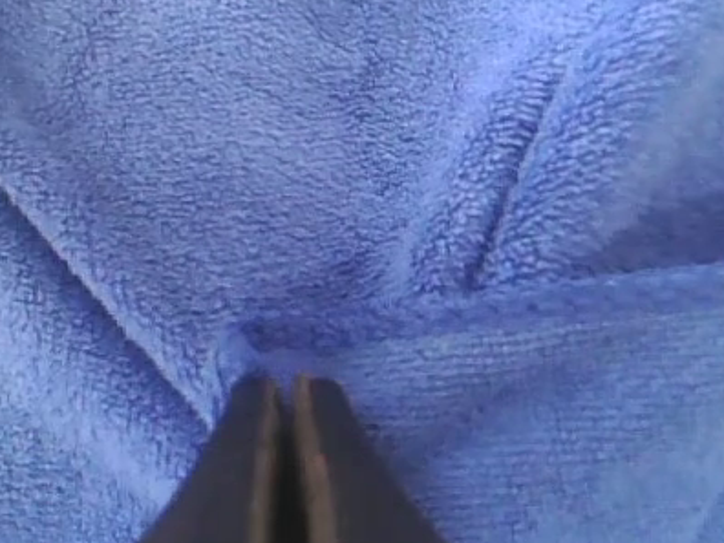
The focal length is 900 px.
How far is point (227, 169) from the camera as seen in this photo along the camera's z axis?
13.8 cm

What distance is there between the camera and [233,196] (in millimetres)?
137

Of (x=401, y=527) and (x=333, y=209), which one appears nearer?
(x=401, y=527)

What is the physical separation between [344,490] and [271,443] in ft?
0.040

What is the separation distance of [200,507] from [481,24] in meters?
0.088

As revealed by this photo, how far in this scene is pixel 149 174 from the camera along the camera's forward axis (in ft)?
0.452

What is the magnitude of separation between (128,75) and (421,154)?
48 millimetres

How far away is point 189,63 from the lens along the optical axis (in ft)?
0.454

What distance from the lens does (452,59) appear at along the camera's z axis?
0.139 m

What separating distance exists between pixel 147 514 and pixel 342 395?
0.124 feet

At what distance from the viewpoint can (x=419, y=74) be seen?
0.139m

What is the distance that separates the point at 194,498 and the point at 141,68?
7.7cm

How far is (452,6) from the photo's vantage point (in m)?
0.140

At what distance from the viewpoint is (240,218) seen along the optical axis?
0.449 ft

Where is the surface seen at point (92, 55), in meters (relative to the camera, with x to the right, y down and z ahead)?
(-0.043, -0.035, 0.140)

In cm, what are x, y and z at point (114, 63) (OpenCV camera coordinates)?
(-4.0, -3.3, 13.9)

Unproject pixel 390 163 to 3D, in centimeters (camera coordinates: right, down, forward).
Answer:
(0.4, -1.6, 13.7)

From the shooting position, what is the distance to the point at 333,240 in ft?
0.446
